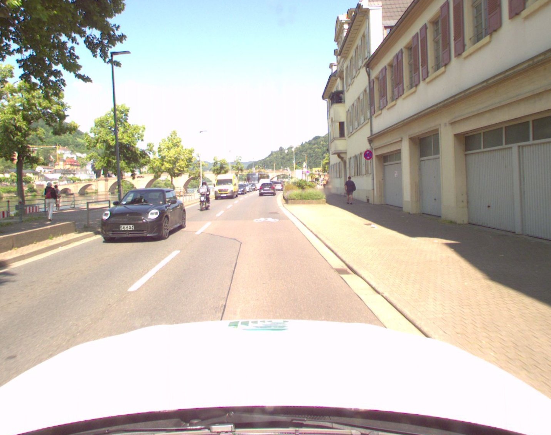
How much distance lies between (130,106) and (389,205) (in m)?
22.4

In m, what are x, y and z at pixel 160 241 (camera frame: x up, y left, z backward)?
(-0.60, 3.01, -9.64)

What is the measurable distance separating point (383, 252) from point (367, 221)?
6.30m

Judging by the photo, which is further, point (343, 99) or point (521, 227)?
point (343, 99)

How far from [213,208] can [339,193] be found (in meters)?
17.6

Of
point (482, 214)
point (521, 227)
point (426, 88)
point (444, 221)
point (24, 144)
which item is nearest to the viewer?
point (521, 227)

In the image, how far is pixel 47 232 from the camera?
979 cm

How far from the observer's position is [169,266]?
6790 millimetres

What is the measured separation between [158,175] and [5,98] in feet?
82.3

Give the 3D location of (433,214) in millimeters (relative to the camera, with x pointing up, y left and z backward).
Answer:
(165, -5987, -14699)

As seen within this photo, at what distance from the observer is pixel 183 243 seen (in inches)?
361

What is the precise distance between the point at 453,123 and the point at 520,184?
10.4ft

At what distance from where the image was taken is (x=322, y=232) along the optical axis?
10.9 metres

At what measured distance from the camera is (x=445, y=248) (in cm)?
819

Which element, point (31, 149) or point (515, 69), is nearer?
point (515, 69)

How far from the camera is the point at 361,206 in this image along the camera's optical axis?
20543 mm

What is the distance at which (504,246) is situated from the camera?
8214 mm

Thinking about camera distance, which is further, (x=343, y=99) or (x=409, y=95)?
(x=343, y=99)

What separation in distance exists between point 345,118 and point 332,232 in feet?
73.6

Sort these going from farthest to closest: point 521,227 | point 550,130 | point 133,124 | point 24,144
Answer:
point 133,124, point 24,144, point 521,227, point 550,130

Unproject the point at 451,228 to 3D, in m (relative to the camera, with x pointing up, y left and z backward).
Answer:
(-0.26, -5.02, -11.20)

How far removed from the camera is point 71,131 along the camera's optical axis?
2074cm

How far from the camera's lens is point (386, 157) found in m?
20.8
